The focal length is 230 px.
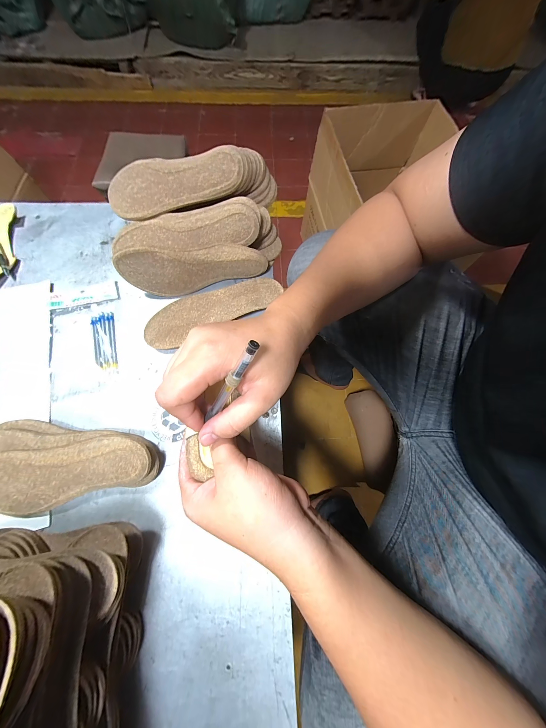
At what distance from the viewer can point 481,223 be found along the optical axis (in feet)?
0.689

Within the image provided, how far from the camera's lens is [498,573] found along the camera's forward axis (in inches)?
10.27

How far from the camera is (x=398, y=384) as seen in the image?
1.283 ft

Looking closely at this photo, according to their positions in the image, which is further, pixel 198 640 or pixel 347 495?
pixel 347 495

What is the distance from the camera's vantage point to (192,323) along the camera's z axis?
1.303 feet

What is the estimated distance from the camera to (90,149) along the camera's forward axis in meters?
1.147

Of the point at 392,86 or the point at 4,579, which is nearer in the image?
the point at 4,579

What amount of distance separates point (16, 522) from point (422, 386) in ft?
1.985

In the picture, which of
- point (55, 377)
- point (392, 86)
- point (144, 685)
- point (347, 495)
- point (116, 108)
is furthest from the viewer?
point (392, 86)

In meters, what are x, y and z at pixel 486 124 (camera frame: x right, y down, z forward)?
(0.180, -0.201, 0.193)

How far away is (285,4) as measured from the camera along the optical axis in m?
1.457

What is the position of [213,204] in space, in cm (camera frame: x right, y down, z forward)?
(-9.8, -26.2, 37.7)

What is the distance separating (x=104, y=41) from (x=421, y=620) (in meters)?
2.499

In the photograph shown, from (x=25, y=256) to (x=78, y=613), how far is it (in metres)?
0.575

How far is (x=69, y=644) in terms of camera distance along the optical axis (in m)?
0.183

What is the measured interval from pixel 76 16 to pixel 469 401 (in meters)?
2.442

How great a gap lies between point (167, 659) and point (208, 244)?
54.2 cm

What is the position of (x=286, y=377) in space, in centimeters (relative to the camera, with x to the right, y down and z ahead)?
(1.2, 1.2, 21.0)

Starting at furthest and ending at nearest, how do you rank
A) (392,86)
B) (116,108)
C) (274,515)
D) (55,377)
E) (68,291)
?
1. (392,86)
2. (116,108)
3. (68,291)
4. (55,377)
5. (274,515)

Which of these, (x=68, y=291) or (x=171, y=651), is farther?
(x=68, y=291)

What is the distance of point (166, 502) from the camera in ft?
1.031

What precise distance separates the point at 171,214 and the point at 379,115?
0.813 m

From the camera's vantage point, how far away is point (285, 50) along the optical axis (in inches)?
53.96
